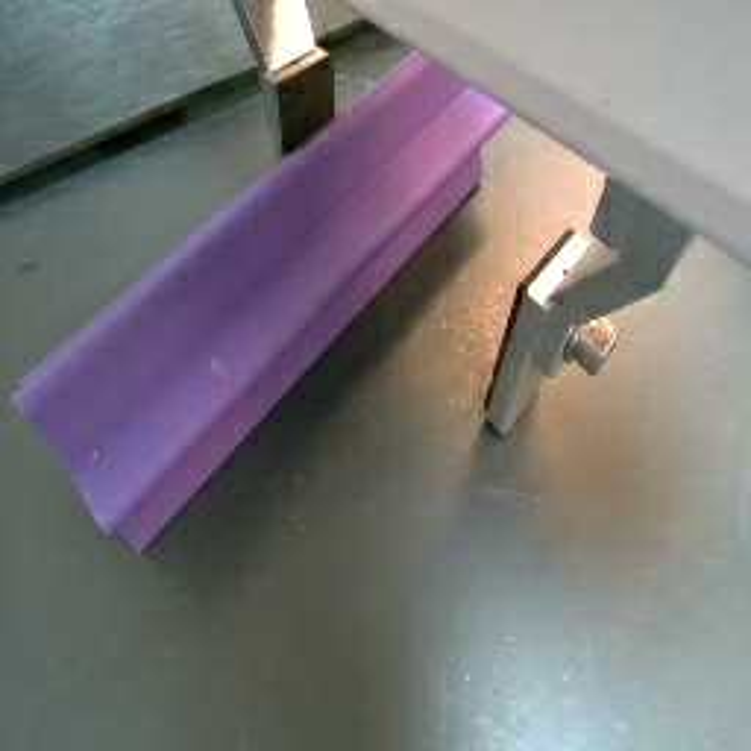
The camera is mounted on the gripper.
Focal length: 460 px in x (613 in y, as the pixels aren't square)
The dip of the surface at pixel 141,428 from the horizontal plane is 1 deg.
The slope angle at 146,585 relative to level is 0 deg.
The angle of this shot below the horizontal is 54 deg.
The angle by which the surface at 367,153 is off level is 74 deg.
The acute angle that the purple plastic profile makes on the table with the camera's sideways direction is 48 deg.
